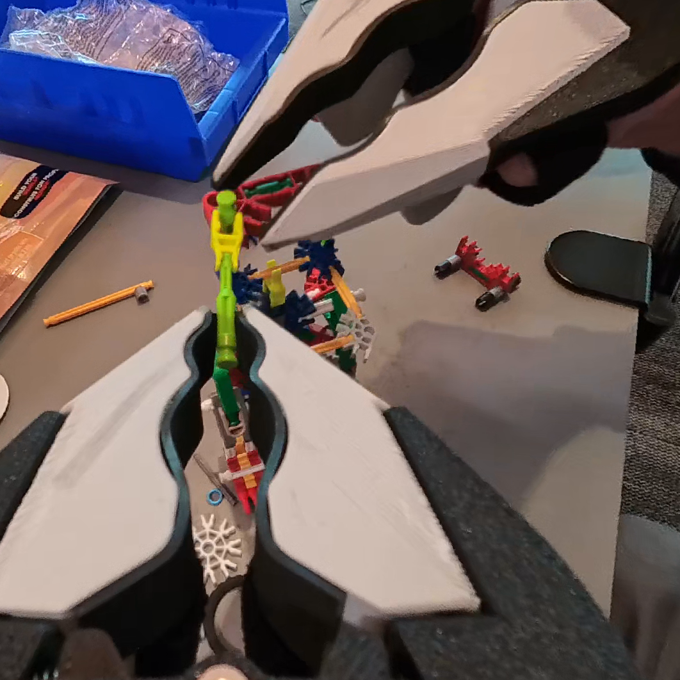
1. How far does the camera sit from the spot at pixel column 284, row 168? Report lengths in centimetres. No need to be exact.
46 cm.
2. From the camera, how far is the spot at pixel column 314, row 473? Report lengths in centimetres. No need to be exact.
The camera is 8 cm from the spot at pixel column 314, row 473.
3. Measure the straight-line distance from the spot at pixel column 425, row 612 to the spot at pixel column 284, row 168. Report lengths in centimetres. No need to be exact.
Looks like 44 cm.
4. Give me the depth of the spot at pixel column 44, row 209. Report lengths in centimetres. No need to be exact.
Roughly 39 cm.
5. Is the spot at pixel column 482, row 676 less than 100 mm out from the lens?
yep
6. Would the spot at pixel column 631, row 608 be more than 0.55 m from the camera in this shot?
nope
